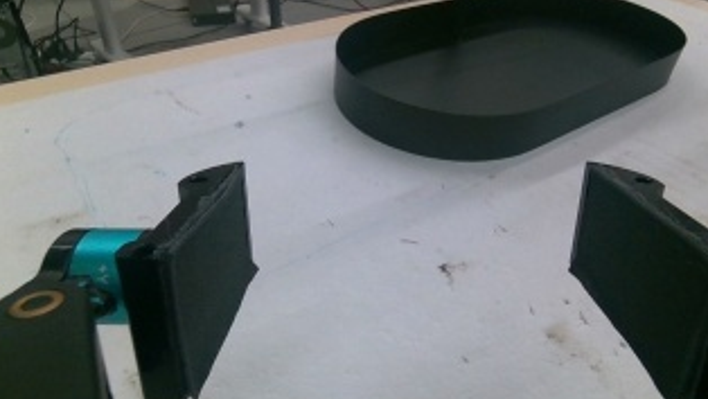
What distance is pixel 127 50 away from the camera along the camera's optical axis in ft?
5.861

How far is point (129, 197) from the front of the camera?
9.62 inches

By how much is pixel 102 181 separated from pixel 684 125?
1.171ft

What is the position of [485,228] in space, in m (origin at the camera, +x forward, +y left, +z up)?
(0.235, -0.064, -0.014)

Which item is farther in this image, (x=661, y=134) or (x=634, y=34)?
(x=634, y=34)

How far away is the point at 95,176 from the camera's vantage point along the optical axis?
25.6cm

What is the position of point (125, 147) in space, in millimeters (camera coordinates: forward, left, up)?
(276, 127, 29)

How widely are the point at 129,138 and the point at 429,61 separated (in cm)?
22.0

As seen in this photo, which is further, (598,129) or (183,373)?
(598,129)

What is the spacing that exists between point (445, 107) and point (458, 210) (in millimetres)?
104

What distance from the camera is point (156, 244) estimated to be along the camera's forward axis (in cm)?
7.3

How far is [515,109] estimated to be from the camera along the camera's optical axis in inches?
12.78

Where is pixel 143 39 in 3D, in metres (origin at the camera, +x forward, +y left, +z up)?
(1.879, 0.805, 0.613)

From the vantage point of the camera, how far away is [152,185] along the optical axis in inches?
9.92

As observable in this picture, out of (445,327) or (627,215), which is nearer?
(627,215)

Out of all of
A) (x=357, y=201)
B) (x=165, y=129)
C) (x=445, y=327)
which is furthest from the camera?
(x=165, y=129)

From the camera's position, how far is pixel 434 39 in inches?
15.77

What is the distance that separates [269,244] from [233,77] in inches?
6.56

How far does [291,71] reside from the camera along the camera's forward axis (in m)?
0.355

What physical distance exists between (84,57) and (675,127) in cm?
179.0

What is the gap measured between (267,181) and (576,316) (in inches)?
6.26

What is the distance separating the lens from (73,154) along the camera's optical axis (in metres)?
0.269

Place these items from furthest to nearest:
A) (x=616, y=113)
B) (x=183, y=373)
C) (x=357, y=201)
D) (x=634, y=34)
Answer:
(x=634, y=34), (x=616, y=113), (x=357, y=201), (x=183, y=373)
